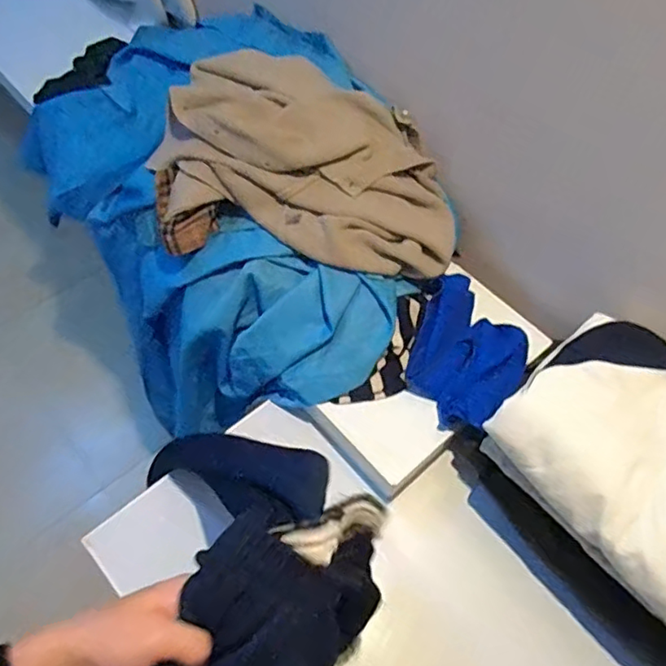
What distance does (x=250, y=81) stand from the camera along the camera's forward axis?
2.412 ft

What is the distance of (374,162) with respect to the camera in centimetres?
74.3

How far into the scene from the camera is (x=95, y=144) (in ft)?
2.90

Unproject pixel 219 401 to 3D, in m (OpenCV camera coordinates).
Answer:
(-0.171, 0.104, 0.876)

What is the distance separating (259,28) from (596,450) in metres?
0.74

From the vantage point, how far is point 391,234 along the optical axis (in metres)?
0.73

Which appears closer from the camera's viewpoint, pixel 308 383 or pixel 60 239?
pixel 308 383

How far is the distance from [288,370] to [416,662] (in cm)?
39.5

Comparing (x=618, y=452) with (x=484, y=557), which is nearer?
(x=618, y=452)

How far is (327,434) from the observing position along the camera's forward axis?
718 millimetres

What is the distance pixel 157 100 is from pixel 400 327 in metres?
0.48

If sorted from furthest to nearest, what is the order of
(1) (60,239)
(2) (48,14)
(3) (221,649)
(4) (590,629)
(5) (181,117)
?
(2) (48,14)
(1) (60,239)
(5) (181,117)
(4) (590,629)
(3) (221,649)

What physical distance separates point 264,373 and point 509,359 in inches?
11.94

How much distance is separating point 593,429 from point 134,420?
1.19 meters

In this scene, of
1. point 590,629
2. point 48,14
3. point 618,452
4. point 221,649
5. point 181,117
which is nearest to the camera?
point 221,649

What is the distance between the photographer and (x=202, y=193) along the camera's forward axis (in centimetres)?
71.8

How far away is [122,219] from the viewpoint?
849 millimetres

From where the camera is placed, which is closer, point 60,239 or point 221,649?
point 221,649

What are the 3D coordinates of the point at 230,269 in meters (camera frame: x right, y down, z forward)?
(-0.130, -0.080, 0.737)

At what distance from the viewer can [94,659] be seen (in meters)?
0.35

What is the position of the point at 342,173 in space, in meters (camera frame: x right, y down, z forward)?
(0.012, -0.202, 0.735)

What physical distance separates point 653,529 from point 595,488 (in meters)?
0.06

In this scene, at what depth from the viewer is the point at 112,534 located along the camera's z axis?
67.0 centimetres
